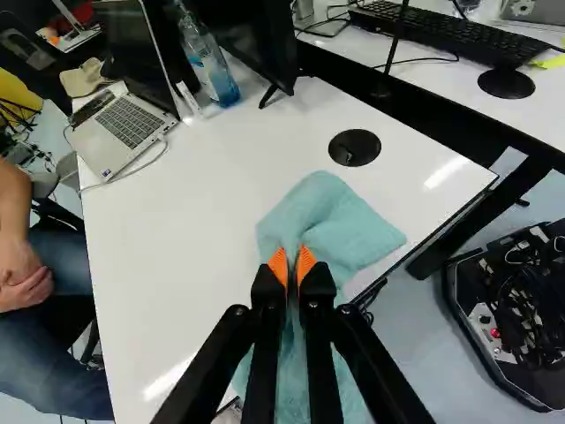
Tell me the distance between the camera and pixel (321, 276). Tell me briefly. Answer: In this image, the depth of pixel (321, 276) is roughly 14.8cm.
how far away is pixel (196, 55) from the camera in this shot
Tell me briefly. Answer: Pixel (196, 55) is at a depth of 42.2cm.
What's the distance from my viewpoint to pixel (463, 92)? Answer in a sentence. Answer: The distance between the camera and pixel (463, 92) comes out to 37.4cm.
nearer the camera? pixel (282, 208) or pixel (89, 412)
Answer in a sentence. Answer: Out of pixel (282, 208) and pixel (89, 412), closest to the camera is pixel (282, 208).
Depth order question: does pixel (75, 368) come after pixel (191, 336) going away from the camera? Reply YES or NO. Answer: YES
